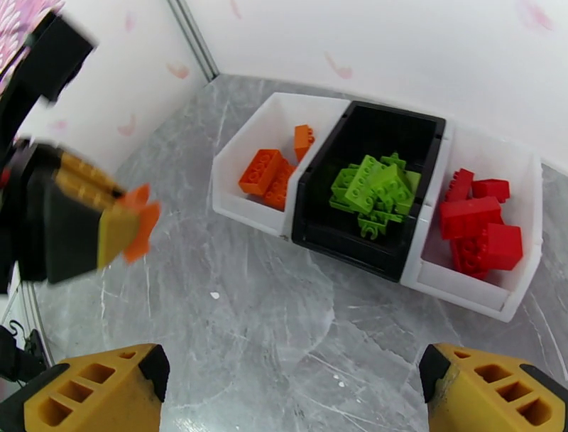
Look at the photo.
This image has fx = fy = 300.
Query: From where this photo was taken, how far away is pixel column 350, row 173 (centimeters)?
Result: 33.7cm
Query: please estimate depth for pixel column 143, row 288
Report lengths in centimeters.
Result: 37.2cm
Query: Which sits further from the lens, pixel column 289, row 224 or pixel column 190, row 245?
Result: pixel column 190, row 245
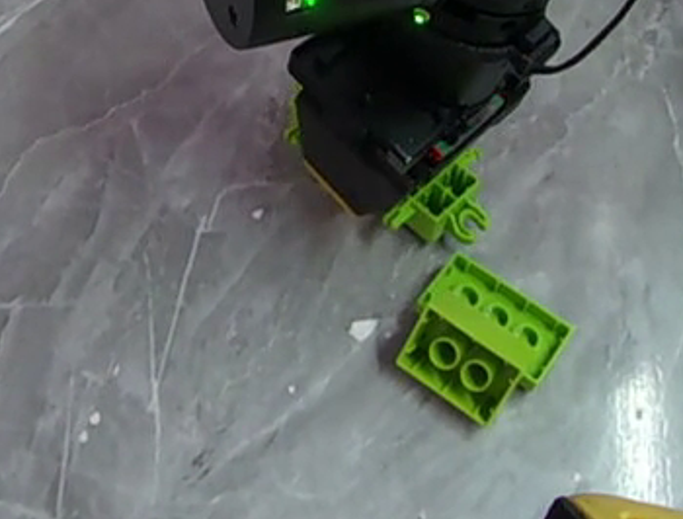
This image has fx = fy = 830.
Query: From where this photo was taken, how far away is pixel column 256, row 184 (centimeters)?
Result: 38.9cm
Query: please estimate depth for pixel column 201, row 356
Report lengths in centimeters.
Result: 34.4cm
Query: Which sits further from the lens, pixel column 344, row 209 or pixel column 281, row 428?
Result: pixel column 344, row 209
